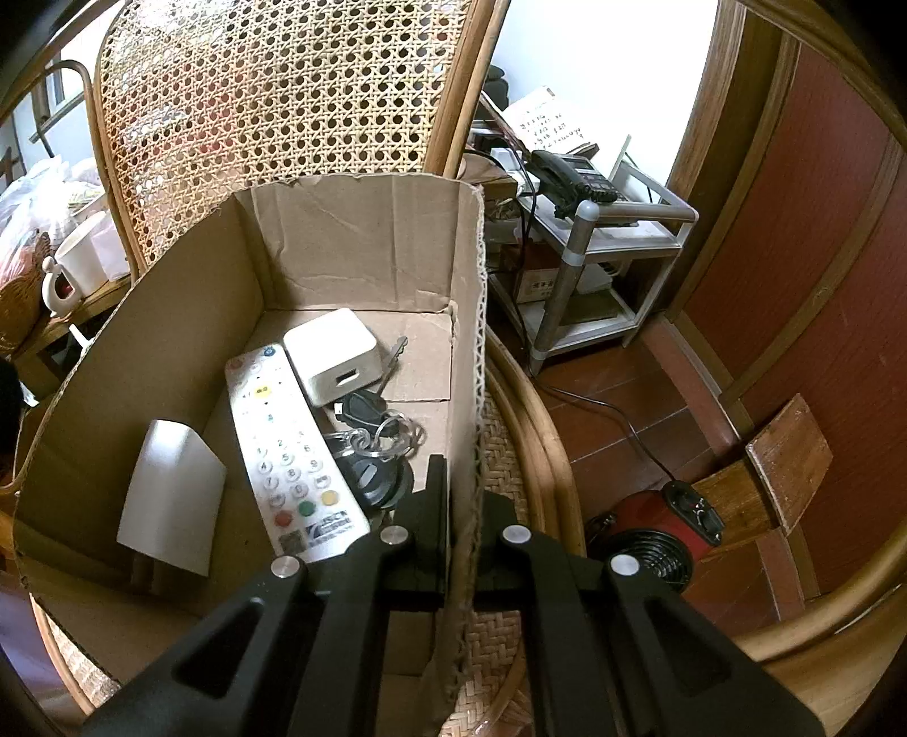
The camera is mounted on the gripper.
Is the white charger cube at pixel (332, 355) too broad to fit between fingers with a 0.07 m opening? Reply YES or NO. NO
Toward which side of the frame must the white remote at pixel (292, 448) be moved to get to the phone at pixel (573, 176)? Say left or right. right
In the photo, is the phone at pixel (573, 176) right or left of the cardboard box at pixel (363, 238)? right
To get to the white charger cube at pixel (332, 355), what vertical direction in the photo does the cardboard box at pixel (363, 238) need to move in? down
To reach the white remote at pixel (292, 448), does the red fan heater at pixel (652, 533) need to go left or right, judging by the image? left
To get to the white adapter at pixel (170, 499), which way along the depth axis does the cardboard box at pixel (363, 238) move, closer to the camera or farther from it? closer
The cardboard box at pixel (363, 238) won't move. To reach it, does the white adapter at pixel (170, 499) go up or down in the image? up
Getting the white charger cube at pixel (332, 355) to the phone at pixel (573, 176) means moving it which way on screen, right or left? right
